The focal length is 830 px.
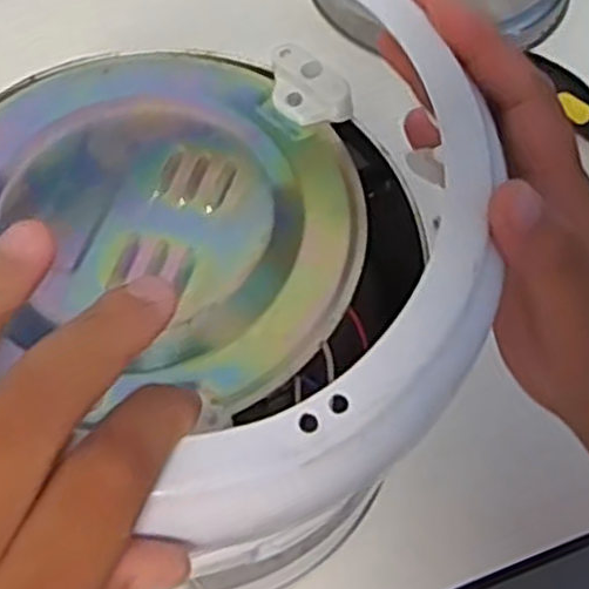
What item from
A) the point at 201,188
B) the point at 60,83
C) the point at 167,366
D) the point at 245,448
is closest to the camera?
the point at 245,448

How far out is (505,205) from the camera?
0.729 feet

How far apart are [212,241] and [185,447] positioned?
3.82 inches

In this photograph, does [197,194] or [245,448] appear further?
[197,194]

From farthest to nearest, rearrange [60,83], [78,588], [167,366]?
[60,83] → [167,366] → [78,588]

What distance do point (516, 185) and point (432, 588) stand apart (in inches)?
9.27

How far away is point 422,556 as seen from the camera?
39.0 cm

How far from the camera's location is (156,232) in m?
0.282

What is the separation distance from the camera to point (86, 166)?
0.972 feet

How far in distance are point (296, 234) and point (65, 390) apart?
0.418ft

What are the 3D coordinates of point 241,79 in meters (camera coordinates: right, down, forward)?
(-0.021, -0.086, 0.324)

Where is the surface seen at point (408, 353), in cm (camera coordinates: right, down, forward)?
(2.9, 1.5, 21.4)

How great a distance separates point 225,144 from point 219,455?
0.450 ft

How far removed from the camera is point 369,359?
212 mm

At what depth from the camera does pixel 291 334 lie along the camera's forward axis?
0.271m

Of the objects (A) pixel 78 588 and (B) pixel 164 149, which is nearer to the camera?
(A) pixel 78 588

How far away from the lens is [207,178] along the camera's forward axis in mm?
294

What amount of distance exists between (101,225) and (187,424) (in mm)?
108

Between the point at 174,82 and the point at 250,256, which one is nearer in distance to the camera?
the point at 250,256

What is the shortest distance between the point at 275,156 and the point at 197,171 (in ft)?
0.097

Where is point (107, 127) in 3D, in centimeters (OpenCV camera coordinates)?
(-7.0, -6.2, 30.6)

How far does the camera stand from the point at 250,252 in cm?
27.9

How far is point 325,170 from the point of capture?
30.1cm
